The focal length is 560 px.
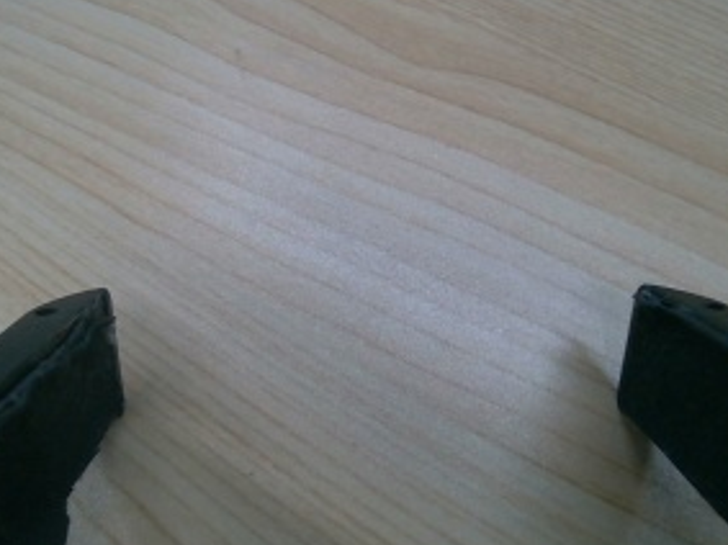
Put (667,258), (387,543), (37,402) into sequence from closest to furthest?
(37,402) < (387,543) < (667,258)

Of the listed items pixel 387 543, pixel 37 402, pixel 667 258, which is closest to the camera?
pixel 37 402

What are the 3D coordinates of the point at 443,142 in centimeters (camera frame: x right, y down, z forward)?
(1.7, -2.9, 12.4)

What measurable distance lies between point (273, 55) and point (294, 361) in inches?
2.92

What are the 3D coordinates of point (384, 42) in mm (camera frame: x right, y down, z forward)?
(5, -55, 135)

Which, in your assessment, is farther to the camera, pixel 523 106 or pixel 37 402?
pixel 523 106

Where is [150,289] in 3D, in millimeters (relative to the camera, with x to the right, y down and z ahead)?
(-42, 3, 106)

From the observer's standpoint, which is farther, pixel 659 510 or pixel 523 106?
pixel 523 106

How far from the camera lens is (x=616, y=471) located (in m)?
0.10

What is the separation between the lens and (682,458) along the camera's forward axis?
0.258 ft

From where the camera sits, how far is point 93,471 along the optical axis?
0.09m

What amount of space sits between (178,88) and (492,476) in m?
0.10

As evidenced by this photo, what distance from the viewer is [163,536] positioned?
90mm

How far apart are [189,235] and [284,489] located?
0.172ft

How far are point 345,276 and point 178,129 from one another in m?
0.05

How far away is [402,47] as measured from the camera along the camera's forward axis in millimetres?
134

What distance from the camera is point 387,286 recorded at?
0.11 meters

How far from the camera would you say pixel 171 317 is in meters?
0.10

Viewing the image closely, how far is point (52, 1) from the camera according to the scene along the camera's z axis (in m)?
0.13

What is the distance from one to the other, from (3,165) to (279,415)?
0.08m

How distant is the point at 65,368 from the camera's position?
0.220 feet

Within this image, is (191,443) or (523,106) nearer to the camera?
(191,443)

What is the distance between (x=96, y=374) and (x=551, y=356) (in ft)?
0.26
